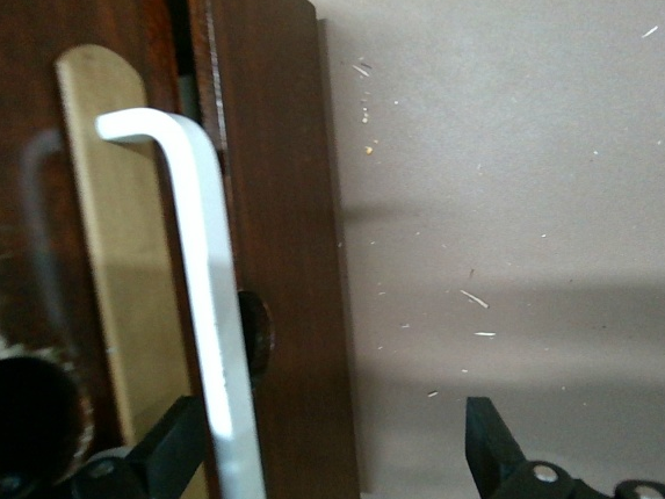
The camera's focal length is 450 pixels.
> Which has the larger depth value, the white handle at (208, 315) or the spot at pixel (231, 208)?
the spot at pixel (231, 208)
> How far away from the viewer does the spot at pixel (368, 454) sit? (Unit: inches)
11.4 inches
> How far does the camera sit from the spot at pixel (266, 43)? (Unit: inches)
7.9 inches
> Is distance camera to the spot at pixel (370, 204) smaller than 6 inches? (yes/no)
no
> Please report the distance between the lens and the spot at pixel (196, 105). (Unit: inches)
6.6 inches
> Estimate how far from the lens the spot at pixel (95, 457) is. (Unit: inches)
4.8 inches
